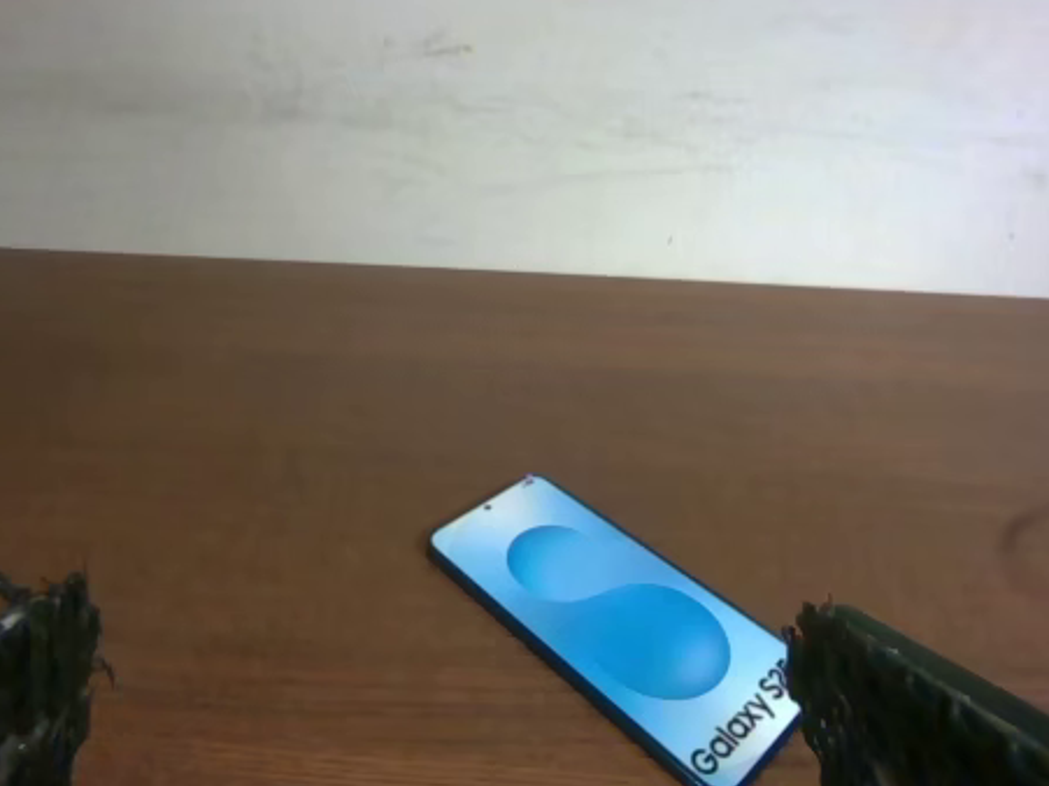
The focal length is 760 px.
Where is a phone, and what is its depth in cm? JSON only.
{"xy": [652, 645], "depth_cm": 29.5}
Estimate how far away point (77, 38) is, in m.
0.542
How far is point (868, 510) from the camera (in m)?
0.380
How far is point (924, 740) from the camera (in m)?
0.074
